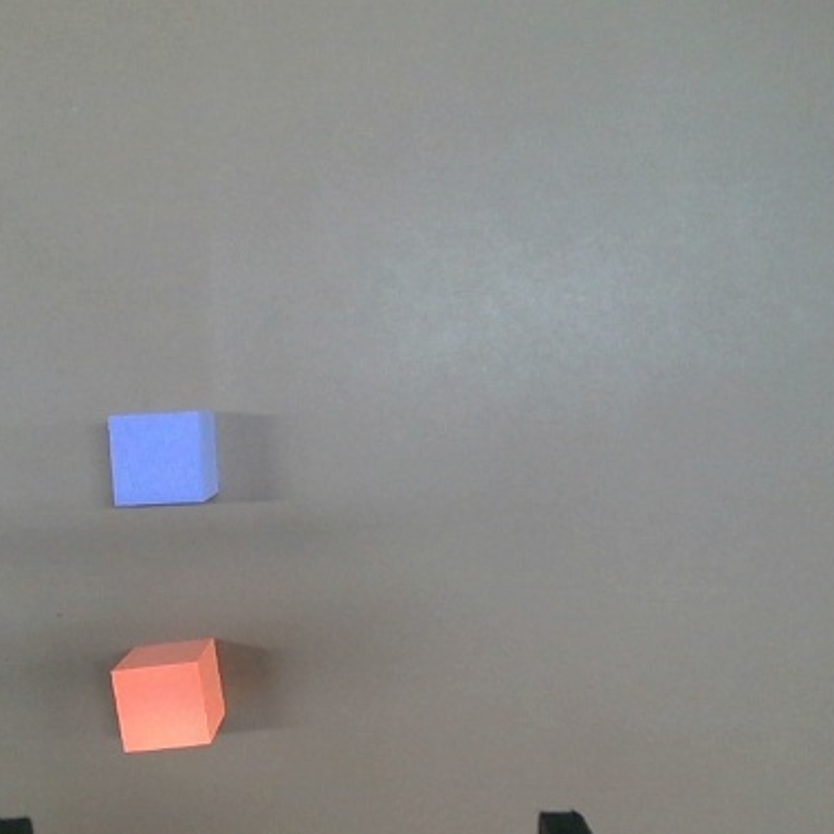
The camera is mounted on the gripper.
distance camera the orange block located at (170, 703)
58.6 centimetres
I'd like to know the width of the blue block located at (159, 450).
7.0 centimetres
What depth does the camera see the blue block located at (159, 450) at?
55.3 centimetres
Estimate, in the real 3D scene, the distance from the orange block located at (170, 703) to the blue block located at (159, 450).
17.5 centimetres
